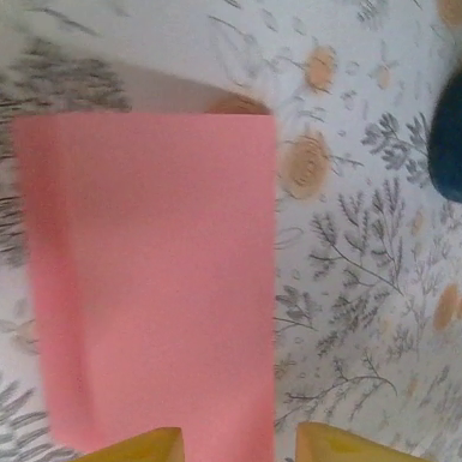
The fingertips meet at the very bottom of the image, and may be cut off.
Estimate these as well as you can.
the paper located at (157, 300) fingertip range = 6.8 cm
